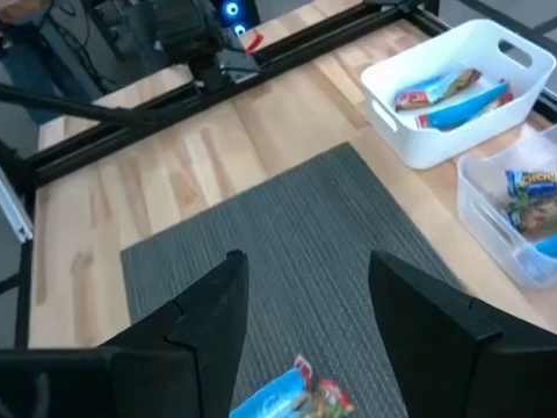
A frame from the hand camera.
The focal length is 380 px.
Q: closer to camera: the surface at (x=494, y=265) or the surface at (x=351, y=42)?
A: the surface at (x=494, y=265)
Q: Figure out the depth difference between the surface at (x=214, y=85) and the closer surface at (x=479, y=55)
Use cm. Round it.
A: 13 centimetres
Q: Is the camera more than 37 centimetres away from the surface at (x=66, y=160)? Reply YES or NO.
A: YES
